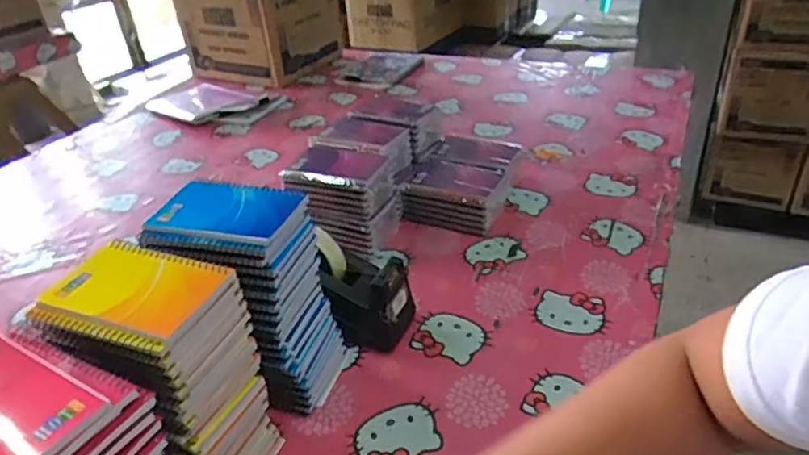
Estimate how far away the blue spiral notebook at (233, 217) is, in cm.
54.5
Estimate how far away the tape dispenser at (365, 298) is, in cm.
67.2
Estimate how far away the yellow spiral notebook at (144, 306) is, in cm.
46.0
